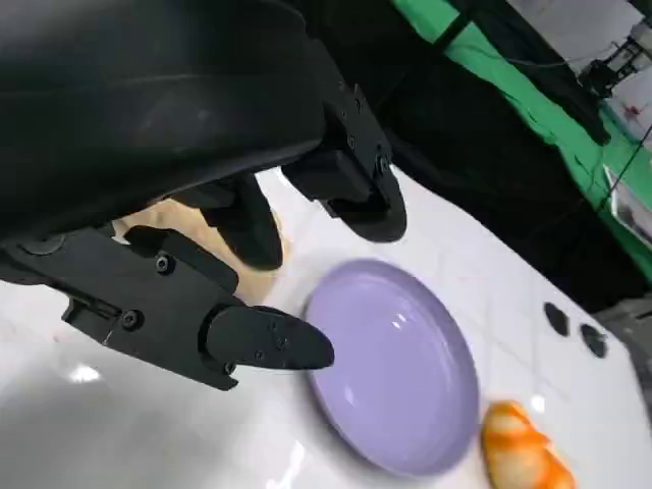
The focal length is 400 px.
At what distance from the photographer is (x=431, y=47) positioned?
762 mm

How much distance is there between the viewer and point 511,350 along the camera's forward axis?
0.51 meters

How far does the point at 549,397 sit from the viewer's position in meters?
0.50

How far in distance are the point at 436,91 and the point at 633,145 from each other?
903mm

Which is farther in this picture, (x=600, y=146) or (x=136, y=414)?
(x=600, y=146)

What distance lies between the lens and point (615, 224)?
0.81 m

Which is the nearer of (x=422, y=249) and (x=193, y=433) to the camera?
(x=193, y=433)

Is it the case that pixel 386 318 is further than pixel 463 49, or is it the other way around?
pixel 463 49

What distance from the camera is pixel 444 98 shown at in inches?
31.93

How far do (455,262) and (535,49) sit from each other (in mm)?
817

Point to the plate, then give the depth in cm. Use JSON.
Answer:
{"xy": [397, 368], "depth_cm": 37.9}

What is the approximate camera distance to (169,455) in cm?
24.5

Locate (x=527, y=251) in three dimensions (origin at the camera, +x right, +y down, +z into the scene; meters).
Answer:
(0.456, 0.012, 0.931)

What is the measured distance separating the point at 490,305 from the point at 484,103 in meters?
0.45

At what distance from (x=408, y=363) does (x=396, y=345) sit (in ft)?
0.06

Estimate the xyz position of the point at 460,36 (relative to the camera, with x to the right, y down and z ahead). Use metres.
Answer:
(0.260, -0.423, 0.798)

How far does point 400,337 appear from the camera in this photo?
401mm

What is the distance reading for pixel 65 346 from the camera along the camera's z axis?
246 millimetres

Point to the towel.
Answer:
[171, 223]
